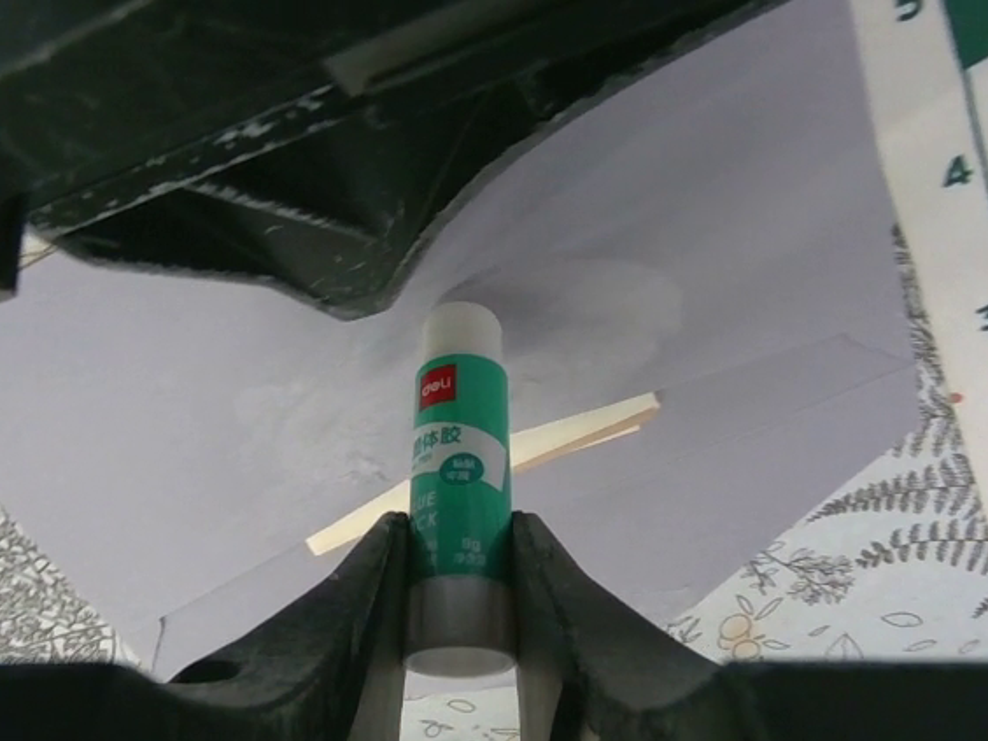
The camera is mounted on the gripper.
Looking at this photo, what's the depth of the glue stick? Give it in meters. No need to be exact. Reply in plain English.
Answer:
Relative to the camera, the glue stick sits at a depth of 0.12m.
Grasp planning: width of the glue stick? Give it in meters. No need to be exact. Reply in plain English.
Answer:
The width of the glue stick is 0.02m.
